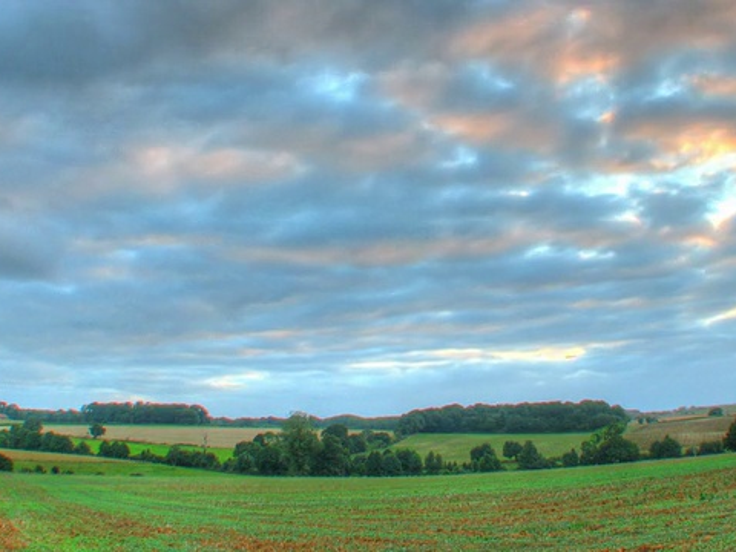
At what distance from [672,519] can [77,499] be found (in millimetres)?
49020

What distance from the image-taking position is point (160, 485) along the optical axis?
251ft

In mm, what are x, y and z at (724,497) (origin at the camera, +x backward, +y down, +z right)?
(-30833, 10873, 17427)

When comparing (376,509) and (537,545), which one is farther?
(376,509)

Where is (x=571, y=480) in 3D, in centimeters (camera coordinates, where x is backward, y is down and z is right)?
(-5634, 1835, 1814)

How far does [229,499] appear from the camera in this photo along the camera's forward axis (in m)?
54.2

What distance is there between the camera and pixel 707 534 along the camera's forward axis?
20383 millimetres

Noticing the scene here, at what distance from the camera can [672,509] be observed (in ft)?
92.9

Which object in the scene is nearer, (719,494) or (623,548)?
(623,548)

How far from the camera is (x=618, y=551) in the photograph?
18.9 m

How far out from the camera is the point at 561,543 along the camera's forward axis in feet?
71.3

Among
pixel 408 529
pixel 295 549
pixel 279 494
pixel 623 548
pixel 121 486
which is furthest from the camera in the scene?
pixel 121 486

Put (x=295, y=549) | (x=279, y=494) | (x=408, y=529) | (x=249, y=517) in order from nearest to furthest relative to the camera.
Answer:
(x=295, y=549), (x=408, y=529), (x=249, y=517), (x=279, y=494)

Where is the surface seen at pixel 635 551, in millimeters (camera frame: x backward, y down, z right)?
(-18766, 8213, 7959)

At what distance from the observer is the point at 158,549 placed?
2411 centimetres

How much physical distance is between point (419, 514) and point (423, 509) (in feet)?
9.28

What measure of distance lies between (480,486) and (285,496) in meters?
17.7

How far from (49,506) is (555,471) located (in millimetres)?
57115

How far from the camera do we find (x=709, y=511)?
26435mm

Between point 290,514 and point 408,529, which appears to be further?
point 290,514

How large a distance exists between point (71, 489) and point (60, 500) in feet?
54.2

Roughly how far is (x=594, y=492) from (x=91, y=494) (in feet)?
155

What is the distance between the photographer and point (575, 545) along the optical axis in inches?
834
